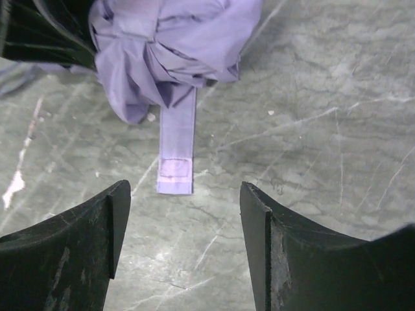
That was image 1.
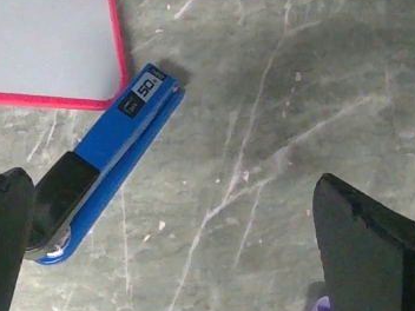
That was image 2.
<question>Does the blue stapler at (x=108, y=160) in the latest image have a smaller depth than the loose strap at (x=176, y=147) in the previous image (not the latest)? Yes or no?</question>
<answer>No.</answer>
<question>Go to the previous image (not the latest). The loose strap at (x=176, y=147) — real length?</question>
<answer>7.5 centimetres.</answer>
